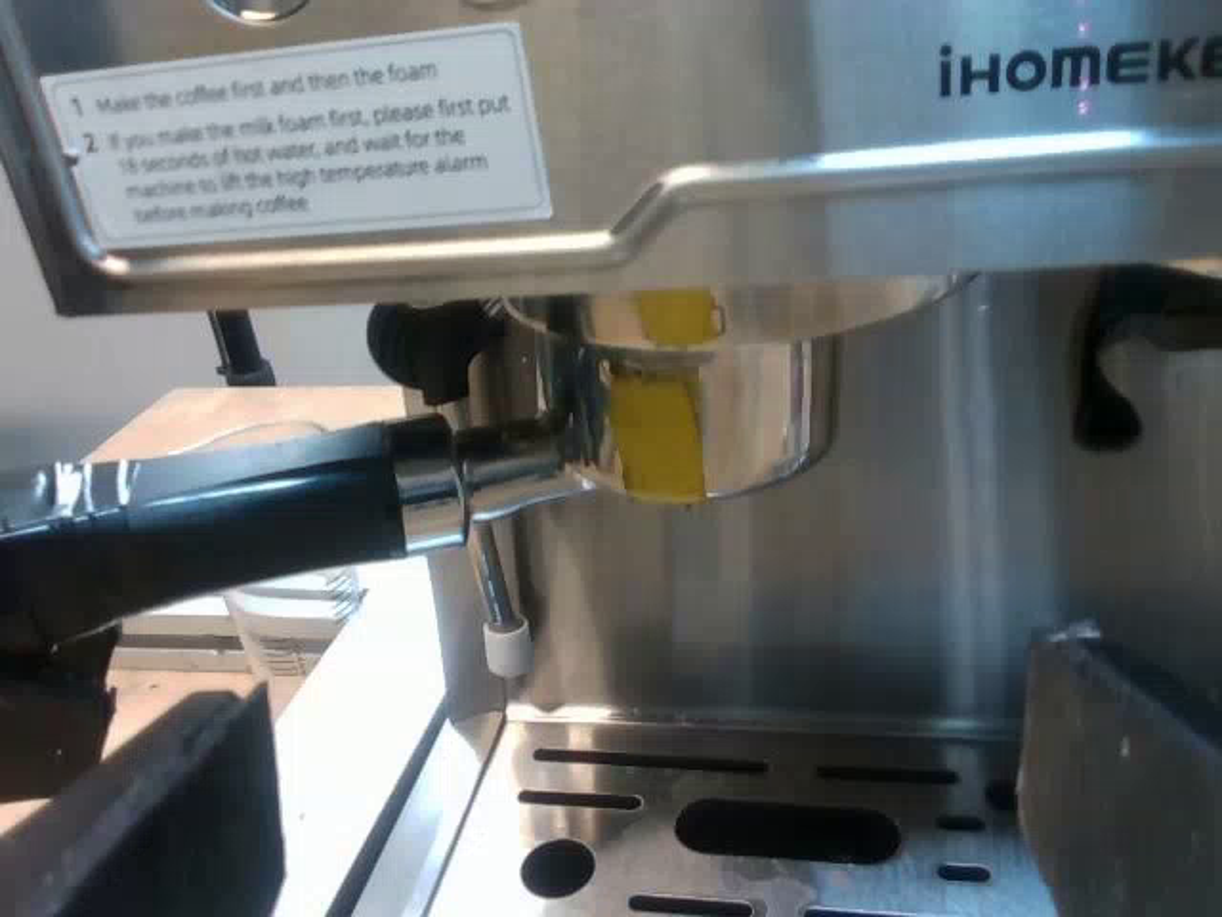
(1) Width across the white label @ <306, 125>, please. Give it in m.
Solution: 0.026
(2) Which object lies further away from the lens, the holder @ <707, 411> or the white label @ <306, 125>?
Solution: holder
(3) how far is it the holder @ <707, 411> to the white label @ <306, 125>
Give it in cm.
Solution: 9.1
